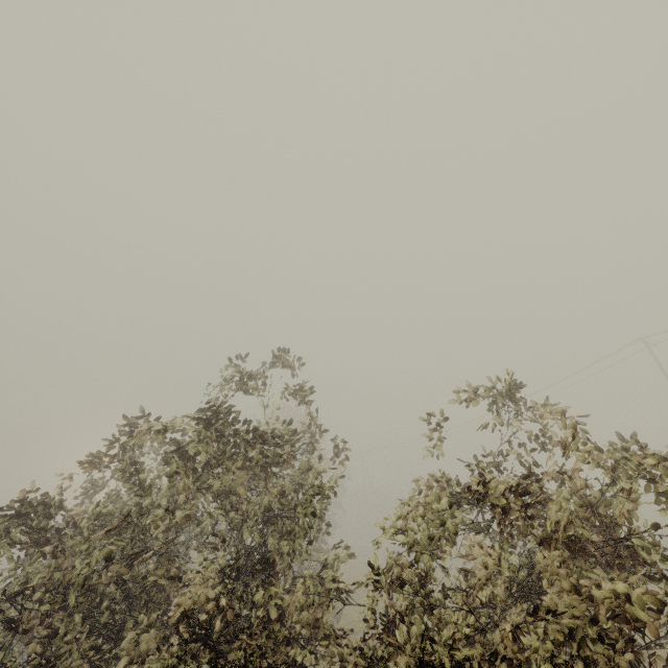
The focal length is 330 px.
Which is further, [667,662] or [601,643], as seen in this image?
[667,662]

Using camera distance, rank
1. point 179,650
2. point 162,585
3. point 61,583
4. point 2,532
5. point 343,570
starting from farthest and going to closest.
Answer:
point 343,570 > point 2,532 > point 61,583 > point 162,585 > point 179,650

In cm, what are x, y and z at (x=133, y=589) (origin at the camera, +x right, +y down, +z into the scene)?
(-301, 382, 500)

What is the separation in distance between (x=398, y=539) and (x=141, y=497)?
493 cm

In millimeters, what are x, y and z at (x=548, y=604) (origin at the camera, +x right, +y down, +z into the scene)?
(1493, 1885, 2324)

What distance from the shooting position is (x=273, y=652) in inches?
155

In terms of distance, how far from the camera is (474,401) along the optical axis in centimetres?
418

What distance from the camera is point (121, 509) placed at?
18.8ft

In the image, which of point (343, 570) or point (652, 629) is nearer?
point (652, 629)

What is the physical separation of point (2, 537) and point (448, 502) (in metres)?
6.31

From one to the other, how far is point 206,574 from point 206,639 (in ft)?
2.71

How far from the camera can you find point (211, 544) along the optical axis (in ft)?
14.9

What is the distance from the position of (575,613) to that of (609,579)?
2.63 ft

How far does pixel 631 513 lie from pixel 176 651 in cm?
468

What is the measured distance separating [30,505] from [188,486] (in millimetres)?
2966

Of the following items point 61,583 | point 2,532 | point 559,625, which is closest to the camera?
point 559,625

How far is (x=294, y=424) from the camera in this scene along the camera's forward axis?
1160 inches

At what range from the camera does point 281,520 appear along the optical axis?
16.3 ft

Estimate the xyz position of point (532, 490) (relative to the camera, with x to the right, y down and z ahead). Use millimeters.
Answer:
(2075, 1629, 3486)

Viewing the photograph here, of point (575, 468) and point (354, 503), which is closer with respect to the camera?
point (575, 468)

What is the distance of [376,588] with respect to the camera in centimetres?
267

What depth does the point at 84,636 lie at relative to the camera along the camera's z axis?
4.31m
